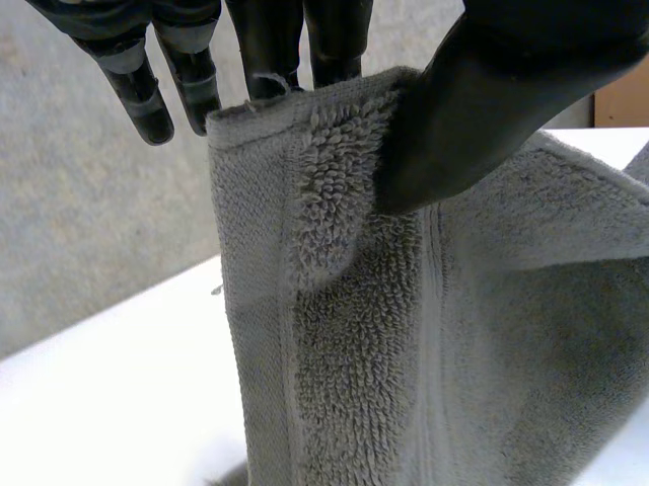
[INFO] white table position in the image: (113, 404)
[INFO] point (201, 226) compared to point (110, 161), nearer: point (110, 161)
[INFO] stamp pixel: no stamp in view
